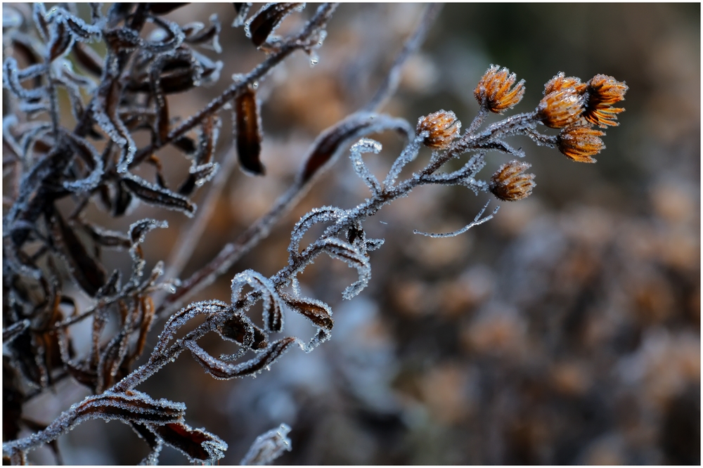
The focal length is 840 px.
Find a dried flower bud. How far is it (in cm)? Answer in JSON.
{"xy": [604, 100], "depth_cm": 17.6}
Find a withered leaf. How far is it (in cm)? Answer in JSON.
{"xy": [131, 408], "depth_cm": 18.7}
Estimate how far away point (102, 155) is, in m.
0.225
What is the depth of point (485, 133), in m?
0.173
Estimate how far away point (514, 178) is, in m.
0.178
